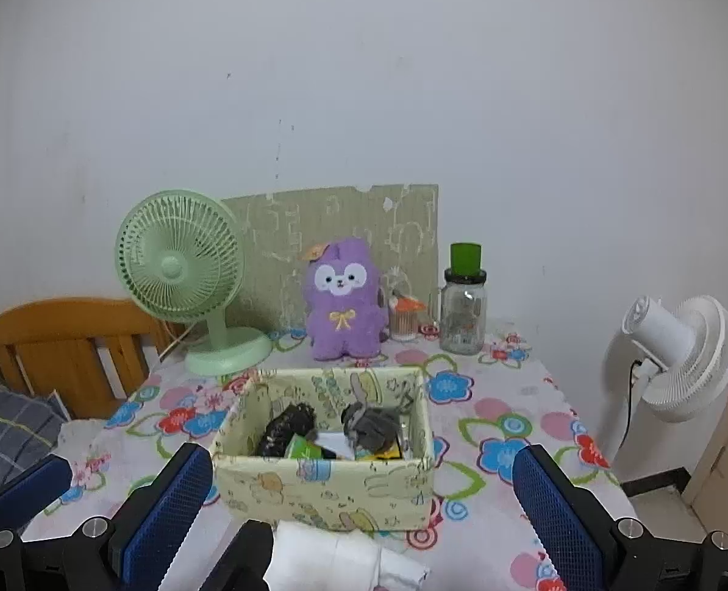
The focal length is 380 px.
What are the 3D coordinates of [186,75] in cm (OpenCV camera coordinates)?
(-35.2, -45.9, 60.8)

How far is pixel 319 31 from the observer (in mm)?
584

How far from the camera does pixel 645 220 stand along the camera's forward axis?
2.196 ft

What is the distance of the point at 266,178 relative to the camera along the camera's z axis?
2.246 feet

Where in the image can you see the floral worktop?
(512, 443)

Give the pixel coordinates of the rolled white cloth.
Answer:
(331, 571)

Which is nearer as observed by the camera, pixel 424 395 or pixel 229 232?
pixel 424 395

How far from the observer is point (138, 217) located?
0.480 metres

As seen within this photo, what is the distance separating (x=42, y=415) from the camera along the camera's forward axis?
2.337ft

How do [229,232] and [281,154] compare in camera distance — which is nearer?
[229,232]

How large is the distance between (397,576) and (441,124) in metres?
0.689

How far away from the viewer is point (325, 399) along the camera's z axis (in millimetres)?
419

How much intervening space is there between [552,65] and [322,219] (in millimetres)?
571

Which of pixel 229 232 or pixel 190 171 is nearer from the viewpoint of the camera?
pixel 229 232

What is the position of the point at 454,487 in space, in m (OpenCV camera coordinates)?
(0.097, 0.200, 0.352)

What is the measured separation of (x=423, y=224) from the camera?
0.707 metres

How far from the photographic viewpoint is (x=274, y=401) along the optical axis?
42.6cm

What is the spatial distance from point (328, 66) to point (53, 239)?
77.3cm

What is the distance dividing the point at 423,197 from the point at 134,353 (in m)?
0.739
